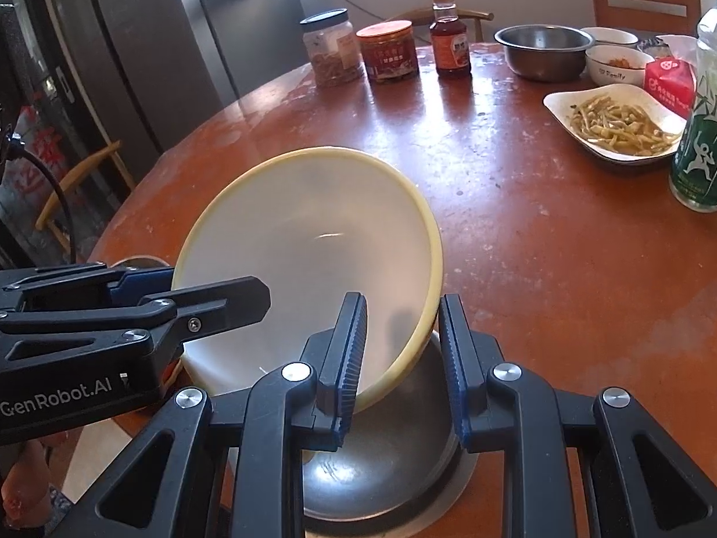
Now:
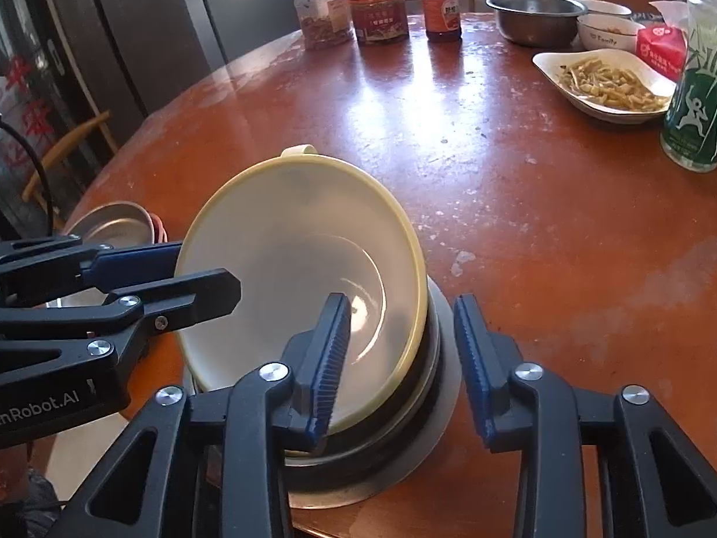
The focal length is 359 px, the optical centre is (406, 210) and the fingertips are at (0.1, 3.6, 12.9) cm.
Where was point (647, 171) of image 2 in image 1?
[655, 217]
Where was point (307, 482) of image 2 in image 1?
[332, 521]
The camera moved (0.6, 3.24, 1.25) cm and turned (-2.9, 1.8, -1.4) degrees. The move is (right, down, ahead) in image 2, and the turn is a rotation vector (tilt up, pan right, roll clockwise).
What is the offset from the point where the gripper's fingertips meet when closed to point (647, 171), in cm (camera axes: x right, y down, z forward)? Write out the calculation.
Match in image 1: (655, 217)
Lens distortion: too large to triangulate
Depth by eye ≈ 27.0 cm
Right of the camera ≈ 21.8 cm
Down from the camera ≈ -3.5 cm
Offset = (right, down, depth) − fingertips = (21.8, -3.5, 27.0) − (0.1, 3.6, 12.9) = (21.7, -7.1, 14.1) cm
Would closing now pinch that exact spot? no
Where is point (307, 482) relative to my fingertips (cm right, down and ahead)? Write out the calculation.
Match in image 1: (332, 521)
Lens distortion: too large to triangulate
Depth by eye ≈ 11.0 cm
Right of the camera ≈ -4.0 cm
Down from the camera ≈ 11.0 cm
Offset = (right, down, depth) − fingertips = (-4.0, 11.0, 11.0) − (0.1, 3.6, 12.9) = (-4.1, 7.4, -1.9) cm
Would closing now pinch that exact spot? no
